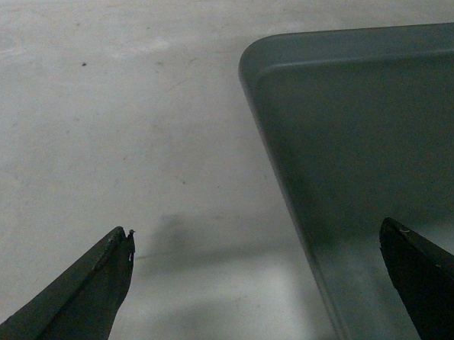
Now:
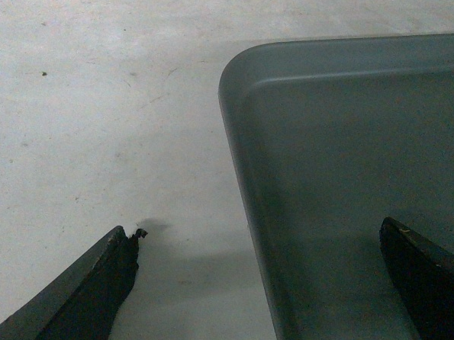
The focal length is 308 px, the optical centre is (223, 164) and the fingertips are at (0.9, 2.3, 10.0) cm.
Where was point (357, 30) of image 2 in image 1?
[349, 24]
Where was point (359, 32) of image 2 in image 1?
[350, 26]
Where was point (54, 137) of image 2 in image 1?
[95, 117]
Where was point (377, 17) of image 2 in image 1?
[365, 14]
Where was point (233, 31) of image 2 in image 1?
[240, 27]
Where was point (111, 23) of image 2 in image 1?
[136, 22]
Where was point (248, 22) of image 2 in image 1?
[253, 20]
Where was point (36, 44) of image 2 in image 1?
[74, 41]
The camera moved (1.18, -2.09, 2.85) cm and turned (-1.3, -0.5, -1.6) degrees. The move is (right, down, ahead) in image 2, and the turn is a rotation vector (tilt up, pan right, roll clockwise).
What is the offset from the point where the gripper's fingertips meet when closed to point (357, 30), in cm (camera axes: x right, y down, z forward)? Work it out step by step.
Match in image 1: (349, 24)
Lens distortion: small
Without the rotation = (349, 24) rotated by (1.3, 0.5, 1.6) degrees = (358, 19)
Parallax in y = 19 − 30 = -11 px
Pixels from centre = 19 − 164 = -145 px
Depth = (focal length × move down − pixels from centre × move ahead) / parallax = (308 × (-2.09) − (-145) × 2.85) / (-11) = (-643.72 − (-413.25)) / (-11) = -230.47 / (-11) = 21.0 cm
Right of the camera ≈ 9.3 cm
Down from the camera ≈ -9.3 cm
Offset = (right, down, depth) − fingertips = (9.3, -9.3, 21.0) − (0.9, 2.3, 10.0) = (8.4, -11.6, 11.0) cm
Between the fingers? no
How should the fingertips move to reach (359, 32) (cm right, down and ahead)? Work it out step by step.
Match in image 1: (350, 26)
Lens distortion: small
Without the rotation = (350, 26) rotated by (1.3, 0.5, 1.6) degrees = (358, 21)
Parallax in y = 21 − 32 = -11 px
Pixels from centre = 21 − 164 = -143 px
Depth = (focal length × move down − pixels from centre × move ahead) / parallax = (308 × (-2.09) − (-143) × 2.85) / (-11) = (-643.72 − (-407.55)) / (-11) = -236.17 / (-11) = 21.5 cm
Right of the camera = (x − centre x) × depth / focal length = (359 − 223) × 21.5 / 308 = 9.5 cm
Down from the camera = (y − centre y) × depth / focal length = (32 − 164) × 21.5 / 308 = -9.2 cm
Offset = (right, down, depth) − fingertips = (9.5, -9.2, 21.5) − (0.9, 2.3, 10.0) = (8.6, -11.5, 11.5) cm
Between the fingers? no
